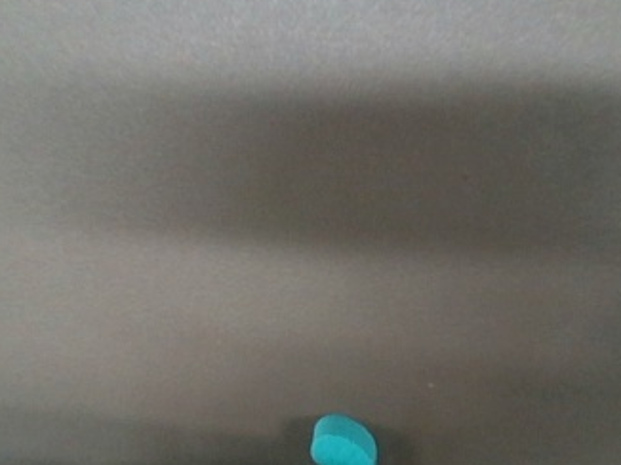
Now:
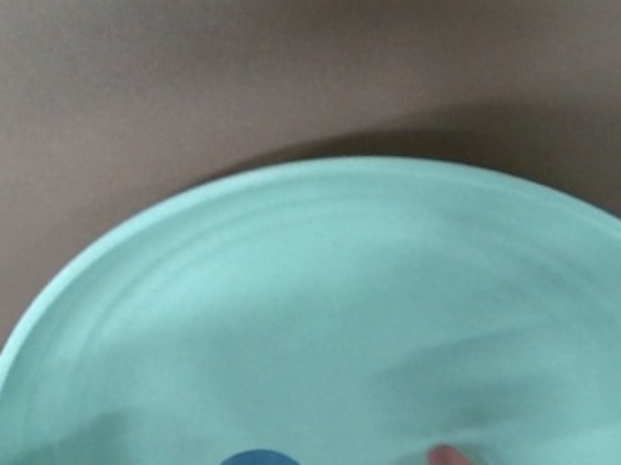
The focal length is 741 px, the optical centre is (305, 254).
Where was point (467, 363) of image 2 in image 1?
out of view
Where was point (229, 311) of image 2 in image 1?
out of view
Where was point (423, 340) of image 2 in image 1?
out of view
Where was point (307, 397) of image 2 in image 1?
out of view
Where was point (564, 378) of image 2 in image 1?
out of view
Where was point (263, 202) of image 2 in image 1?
out of view
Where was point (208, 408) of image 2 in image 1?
out of view
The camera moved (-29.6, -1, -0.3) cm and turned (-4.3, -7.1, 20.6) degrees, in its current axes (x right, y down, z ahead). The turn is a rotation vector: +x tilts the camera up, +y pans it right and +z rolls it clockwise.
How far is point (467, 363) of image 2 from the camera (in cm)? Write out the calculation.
In image 1: out of view, so can't triangulate
Estimated depth ≈ 18.1 cm
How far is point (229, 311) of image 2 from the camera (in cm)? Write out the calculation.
In image 1: out of view, so can't triangulate
Estimated depth ≈ 17.7 cm
